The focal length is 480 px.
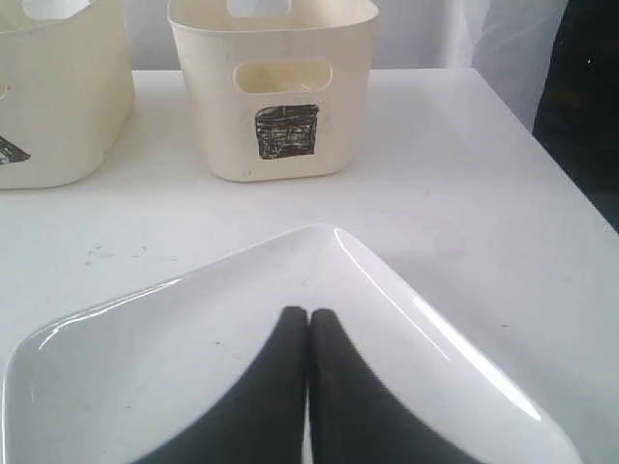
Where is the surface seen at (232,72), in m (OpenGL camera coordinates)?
(-0.060, 0.114, -0.382)

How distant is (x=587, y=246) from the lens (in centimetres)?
39.4

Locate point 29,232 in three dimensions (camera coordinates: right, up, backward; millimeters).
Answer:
(-243, -16, -420)

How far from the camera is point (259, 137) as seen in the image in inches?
17.12

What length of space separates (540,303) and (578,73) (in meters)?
0.799

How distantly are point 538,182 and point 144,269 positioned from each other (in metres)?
0.375

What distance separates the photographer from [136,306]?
1.102ft

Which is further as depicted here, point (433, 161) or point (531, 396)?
point (433, 161)

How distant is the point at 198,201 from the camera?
1.491ft

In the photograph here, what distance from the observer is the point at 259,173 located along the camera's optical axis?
0.466 meters

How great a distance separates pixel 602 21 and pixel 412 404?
912mm

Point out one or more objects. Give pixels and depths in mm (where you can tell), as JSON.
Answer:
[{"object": "square bin", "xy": [276, 87]}, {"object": "large white plate", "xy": [194, 367], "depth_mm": 303}]

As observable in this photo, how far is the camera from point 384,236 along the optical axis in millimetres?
408

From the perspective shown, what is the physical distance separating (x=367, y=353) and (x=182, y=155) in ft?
1.048

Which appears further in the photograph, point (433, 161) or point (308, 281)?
point (433, 161)

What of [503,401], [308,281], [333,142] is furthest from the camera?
[333,142]

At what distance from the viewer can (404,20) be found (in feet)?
2.511

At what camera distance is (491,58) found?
2.558 feet
